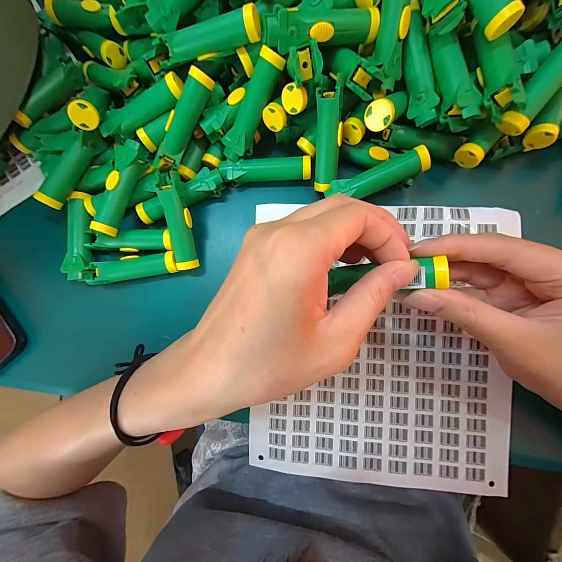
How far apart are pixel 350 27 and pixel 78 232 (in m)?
0.277

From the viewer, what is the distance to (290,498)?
0.304m

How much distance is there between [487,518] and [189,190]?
3.563 ft

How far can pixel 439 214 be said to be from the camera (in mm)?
212

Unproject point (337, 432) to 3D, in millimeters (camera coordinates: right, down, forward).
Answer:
(48, 128, 223)

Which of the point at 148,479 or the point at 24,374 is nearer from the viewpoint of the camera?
the point at 24,374

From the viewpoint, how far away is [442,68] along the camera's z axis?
0.625 feet

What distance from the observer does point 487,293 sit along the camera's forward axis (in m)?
0.168

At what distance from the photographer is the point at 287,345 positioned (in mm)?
106

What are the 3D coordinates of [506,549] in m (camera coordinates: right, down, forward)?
(0.571, 0.679, 0.666)

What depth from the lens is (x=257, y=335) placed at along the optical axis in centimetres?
10.7

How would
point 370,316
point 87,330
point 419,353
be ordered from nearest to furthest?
point 370,316 < point 419,353 < point 87,330

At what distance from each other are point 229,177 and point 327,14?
133 millimetres

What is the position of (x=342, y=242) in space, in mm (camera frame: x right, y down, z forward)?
(26, -16, 112)

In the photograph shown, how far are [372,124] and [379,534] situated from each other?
1.263 ft

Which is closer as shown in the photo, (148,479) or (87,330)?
(87,330)

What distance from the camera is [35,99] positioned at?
9.38 inches

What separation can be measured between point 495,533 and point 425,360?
889 mm

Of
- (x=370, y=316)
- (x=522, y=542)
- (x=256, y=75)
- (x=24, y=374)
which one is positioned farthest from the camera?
(x=522, y=542)

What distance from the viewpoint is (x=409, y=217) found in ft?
0.707

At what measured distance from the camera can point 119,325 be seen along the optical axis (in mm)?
331

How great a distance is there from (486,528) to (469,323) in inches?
38.55

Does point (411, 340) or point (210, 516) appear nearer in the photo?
point (411, 340)
